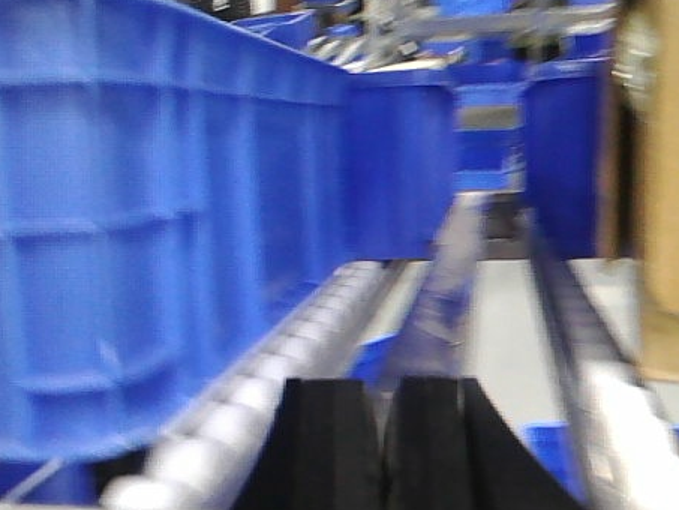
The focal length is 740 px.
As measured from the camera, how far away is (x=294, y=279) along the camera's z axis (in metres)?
0.466

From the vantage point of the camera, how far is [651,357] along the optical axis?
331 mm

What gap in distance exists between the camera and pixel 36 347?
25.8 cm

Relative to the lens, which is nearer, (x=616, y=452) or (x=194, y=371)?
(x=616, y=452)

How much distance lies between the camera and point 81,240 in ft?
0.830

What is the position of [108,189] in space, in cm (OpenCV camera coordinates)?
(-7.9, -2.3, 25.7)

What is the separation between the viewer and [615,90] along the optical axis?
0.332 metres

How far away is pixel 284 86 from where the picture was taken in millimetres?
432

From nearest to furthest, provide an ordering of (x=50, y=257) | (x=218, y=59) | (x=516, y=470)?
(x=516, y=470) → (x=50, y=257) → (x=218, y=59)

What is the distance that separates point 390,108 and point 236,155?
0.305 metres

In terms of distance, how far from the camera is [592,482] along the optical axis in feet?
0.881

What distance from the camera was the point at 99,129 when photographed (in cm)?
25.0

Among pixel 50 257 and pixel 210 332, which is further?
pixel 210 332

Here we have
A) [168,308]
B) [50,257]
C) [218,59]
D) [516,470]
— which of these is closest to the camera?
[516,470]

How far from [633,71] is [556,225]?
0.364 metres

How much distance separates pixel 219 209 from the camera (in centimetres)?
33.7

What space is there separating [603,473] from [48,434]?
0.642ft

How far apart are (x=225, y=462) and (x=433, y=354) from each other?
97 millimetres

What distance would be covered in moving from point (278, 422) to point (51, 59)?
0.590 ft

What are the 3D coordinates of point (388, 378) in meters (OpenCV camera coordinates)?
(0.020, 0.050, 0.297)

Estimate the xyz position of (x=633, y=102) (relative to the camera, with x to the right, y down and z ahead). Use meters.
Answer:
(0.127, -0.066, 0.312)

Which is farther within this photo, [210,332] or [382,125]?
[382,125]

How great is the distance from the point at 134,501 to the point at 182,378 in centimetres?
5.1
